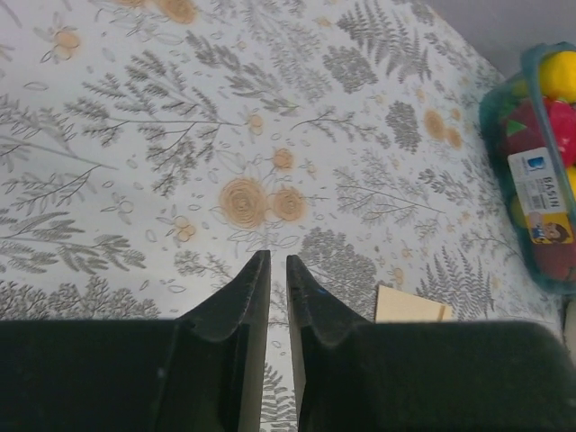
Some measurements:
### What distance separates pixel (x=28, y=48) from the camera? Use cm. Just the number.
21.2

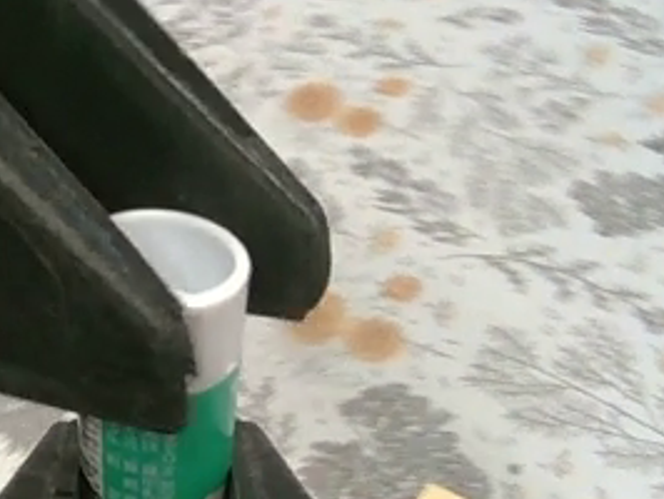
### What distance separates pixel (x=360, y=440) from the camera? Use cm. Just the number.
52.0

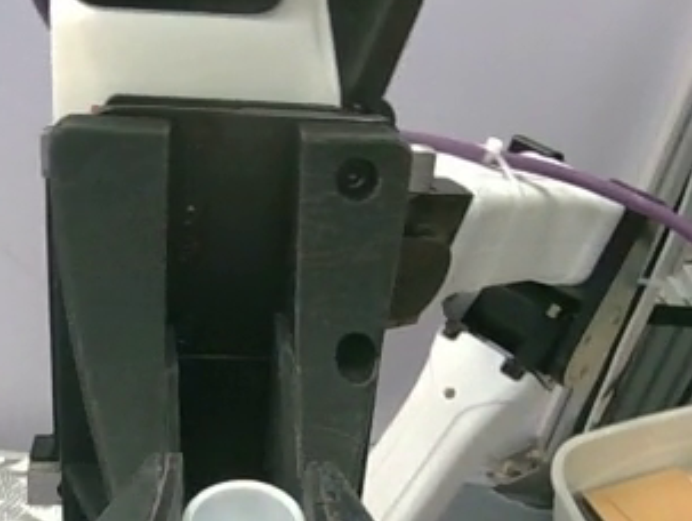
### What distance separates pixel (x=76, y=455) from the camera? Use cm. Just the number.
18.5

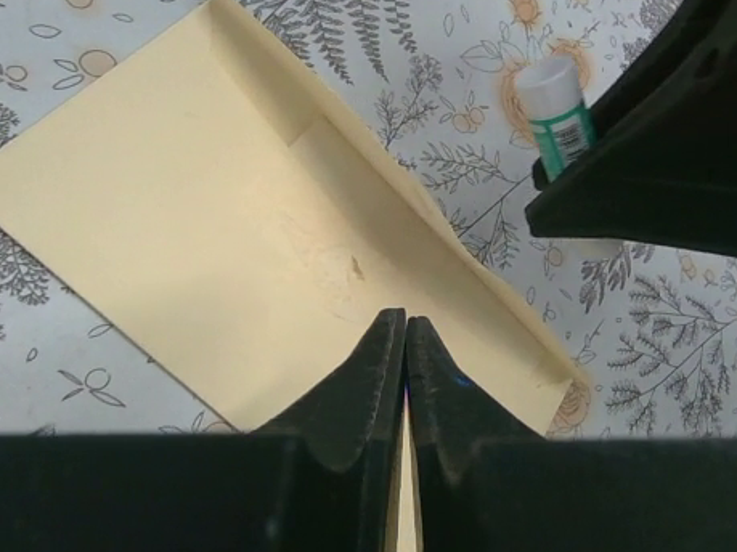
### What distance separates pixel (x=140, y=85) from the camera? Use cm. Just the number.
22.0

